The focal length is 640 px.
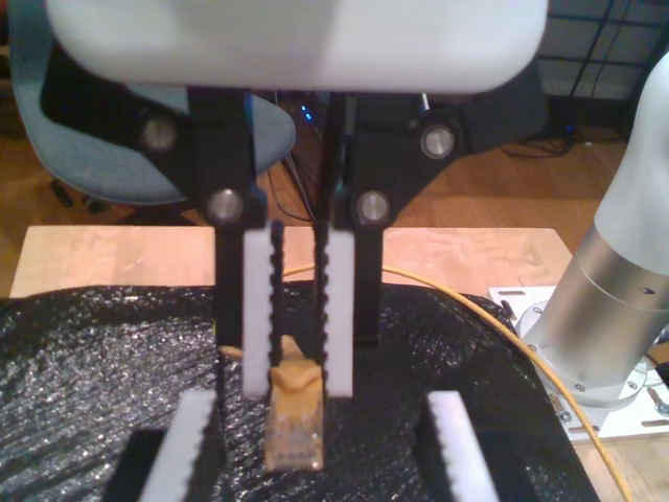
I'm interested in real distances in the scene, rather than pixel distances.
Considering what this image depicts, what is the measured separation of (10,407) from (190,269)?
10.04 inches

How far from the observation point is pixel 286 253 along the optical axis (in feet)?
2.223

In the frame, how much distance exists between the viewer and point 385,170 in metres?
0.143

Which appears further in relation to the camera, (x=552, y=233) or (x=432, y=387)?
(x=552, y=233)

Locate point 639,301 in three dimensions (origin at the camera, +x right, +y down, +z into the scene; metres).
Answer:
(0.242, 0.037, 0.512)

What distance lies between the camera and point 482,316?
541 mm

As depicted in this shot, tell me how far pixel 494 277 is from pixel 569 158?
1.991 metres

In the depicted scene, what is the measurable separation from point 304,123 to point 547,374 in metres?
1.594

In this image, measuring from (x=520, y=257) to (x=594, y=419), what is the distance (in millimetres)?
223

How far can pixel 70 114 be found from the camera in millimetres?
137

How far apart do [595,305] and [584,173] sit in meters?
2.071

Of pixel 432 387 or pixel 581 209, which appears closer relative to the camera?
pixel 432 387

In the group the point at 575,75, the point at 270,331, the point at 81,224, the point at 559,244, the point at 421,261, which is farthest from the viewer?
the point at 575,75

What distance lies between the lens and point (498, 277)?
2.308ft

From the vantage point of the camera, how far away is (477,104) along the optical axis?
141mm

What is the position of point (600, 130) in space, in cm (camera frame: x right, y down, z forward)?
(112.0, -53.1, 272.1)

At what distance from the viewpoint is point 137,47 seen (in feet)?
0.362

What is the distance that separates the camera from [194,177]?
0.142 metres

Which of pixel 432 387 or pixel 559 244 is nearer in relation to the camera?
pixel 432 387

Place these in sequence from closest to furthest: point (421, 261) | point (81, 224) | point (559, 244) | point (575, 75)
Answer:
point (421, 261), point (559, 244), point (81, 224), point (575, 75)

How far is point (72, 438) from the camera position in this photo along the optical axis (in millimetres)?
115

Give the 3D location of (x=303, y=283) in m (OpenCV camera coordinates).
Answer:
(-0.028, 0.024, 0.551)

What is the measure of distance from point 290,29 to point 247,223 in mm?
49
